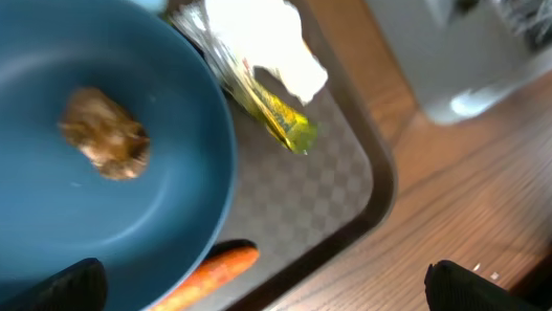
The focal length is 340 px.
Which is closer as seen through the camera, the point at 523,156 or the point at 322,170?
the point at 322,170

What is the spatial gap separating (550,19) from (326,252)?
319mm

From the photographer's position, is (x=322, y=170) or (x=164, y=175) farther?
(x=322, y=170)

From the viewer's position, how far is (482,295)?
7.3 cm

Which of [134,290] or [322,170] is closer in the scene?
[134,290]

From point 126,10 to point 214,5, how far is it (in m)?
0.058

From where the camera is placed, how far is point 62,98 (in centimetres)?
23.1

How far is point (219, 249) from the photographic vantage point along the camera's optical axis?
24.9 centimetres

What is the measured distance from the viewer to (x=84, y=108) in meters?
0.211

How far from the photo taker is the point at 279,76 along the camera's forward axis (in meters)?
0.258

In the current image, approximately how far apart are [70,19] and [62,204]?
12.0 cm

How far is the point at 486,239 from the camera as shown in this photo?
31.2 cm

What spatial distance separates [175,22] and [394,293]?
0.274 m

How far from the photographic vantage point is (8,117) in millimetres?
220

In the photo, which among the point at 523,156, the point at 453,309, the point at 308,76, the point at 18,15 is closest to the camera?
the point at 453,309

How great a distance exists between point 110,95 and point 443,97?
0.262m

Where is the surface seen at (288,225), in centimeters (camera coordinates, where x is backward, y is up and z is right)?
(-26.6, -5.5, 1.0)

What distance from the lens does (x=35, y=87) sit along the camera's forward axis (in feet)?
0.737

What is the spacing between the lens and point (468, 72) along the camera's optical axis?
0.839 feet

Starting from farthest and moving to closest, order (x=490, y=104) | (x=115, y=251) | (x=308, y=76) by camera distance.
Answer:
(x=490, y=104) → (x=308, y=76) → (x=115, y=251)

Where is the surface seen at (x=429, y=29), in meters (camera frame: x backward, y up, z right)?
(-0.266, 0.098, 0.120)

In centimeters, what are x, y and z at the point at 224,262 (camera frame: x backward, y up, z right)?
(-23.1, -7.3, -3.5)

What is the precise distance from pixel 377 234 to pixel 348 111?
0.345ft
